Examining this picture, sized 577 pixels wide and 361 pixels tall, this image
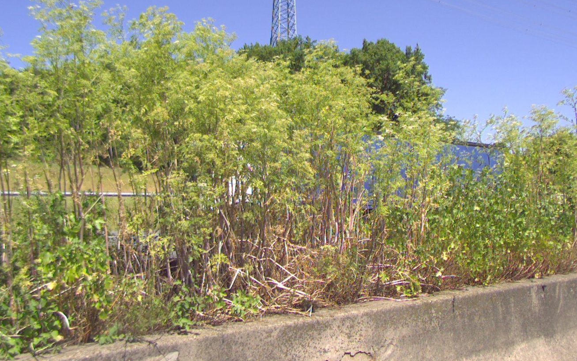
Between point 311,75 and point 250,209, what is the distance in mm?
1321

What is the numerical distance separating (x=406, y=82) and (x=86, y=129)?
2.45m

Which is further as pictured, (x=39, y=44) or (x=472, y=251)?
(x=472, y=251)

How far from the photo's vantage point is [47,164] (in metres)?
2.00

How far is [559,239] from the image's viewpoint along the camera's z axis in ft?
13.6

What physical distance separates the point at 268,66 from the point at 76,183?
1789 millimetres

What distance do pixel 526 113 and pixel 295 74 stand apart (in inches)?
93.2

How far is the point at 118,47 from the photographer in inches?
102

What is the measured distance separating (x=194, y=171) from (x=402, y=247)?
192 cm

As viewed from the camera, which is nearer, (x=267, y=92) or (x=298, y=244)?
(x=267, y=92)

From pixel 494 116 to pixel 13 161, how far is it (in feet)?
17.7

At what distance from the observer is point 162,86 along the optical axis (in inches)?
93.9

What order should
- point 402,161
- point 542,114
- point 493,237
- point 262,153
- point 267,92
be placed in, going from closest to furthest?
point 262,153, point 402,161, point 267,92, point 493,237, point 542,114

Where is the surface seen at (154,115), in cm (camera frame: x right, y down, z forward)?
(-76, -35, 242)

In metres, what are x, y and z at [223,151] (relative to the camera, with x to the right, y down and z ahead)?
(-0.36, -0.15, 2.36)

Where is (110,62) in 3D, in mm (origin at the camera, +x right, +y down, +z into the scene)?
(-1046, -664, 2499)

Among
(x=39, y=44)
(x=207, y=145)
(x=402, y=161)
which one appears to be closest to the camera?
(x=39, y=44)

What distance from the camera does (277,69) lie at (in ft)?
11.1

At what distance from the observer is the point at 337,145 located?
2911 mm

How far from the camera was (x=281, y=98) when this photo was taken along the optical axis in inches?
132

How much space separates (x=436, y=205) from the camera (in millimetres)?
3180

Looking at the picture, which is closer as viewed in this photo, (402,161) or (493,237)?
(402,161)

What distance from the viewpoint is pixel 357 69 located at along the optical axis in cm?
367
